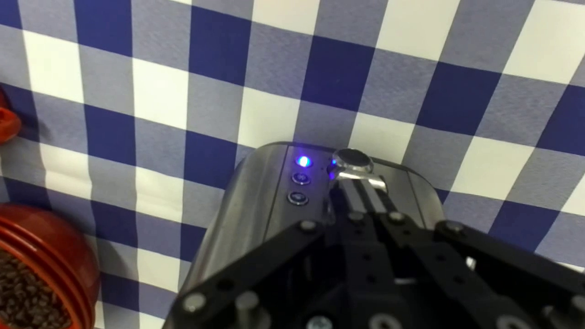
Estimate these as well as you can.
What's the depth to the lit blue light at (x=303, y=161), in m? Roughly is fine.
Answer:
about 0.21m
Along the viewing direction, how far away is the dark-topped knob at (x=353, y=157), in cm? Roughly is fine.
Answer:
about 19cm
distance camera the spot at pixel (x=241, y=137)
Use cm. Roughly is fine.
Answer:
about 25cm
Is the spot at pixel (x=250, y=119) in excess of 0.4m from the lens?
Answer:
nope
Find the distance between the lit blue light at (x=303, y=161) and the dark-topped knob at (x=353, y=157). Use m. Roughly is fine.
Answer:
about 0.03m
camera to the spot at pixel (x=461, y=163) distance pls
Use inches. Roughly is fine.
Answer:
about 9in
